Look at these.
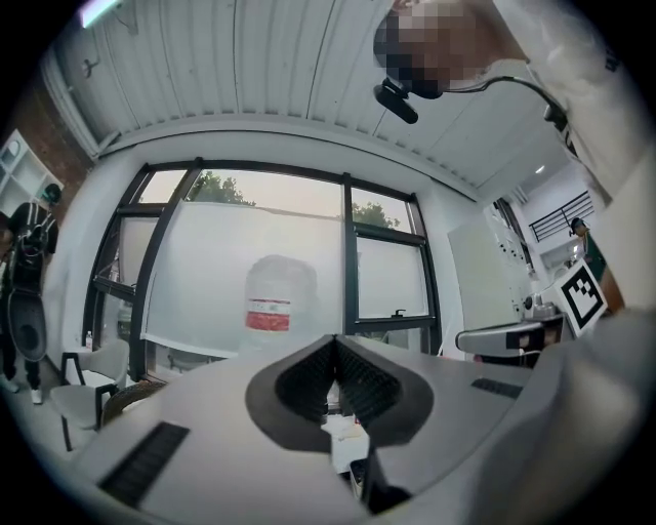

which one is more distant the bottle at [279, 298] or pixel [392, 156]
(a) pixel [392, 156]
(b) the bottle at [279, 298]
(a) pixel [392, 156]
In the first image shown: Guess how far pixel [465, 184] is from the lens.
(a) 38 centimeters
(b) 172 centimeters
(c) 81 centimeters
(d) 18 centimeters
(b) 172 centimeters
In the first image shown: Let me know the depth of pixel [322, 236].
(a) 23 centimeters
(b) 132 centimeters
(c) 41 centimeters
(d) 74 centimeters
(b) 132 centimeters
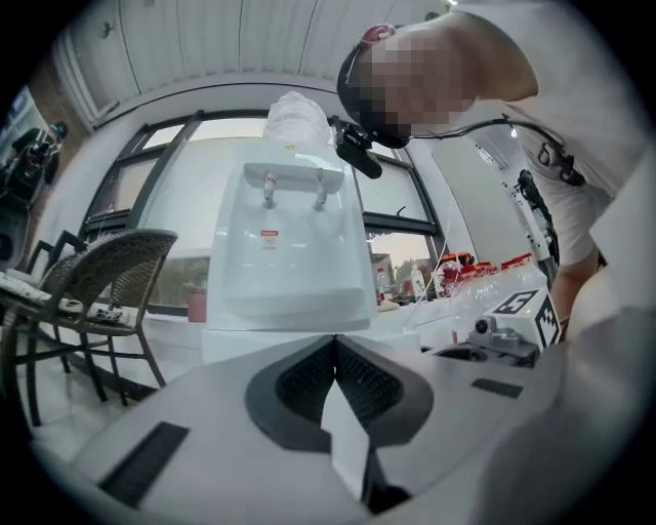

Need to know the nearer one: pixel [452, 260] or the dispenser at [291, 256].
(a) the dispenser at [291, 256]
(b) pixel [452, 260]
(a) the dispenser at [291, 256]
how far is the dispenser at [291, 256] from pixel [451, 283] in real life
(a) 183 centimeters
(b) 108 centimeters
(b) 108 centimeters
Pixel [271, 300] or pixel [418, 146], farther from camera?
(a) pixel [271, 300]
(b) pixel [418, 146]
(b) pixel [418, 146]
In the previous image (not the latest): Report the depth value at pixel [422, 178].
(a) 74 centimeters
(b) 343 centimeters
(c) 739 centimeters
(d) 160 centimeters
(d) 160 centimeters
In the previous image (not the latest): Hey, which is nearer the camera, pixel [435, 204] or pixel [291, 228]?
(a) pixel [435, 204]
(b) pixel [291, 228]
(b) pixel [291, 228]
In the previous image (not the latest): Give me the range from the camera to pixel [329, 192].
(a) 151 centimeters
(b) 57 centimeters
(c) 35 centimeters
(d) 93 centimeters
(a) 151 centimeters
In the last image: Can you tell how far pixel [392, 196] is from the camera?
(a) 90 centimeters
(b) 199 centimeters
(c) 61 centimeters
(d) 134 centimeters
(d) 134 centimeters
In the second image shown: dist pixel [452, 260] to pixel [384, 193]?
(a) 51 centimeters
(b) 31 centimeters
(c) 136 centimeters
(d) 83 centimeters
(d) 83 centimeters
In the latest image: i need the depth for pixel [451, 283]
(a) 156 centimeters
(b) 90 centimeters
(b) 90 centimeters
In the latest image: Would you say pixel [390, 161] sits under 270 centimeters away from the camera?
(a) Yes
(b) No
(a) Yes
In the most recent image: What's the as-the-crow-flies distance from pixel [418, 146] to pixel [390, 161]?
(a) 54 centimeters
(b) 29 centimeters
(a) 54 centimeters
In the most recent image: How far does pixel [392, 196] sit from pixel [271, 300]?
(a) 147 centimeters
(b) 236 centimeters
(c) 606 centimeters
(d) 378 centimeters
(a) 147 centimeters
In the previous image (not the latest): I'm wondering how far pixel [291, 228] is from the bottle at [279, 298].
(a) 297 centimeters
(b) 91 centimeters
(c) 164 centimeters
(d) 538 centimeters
(b) 91 centimeters
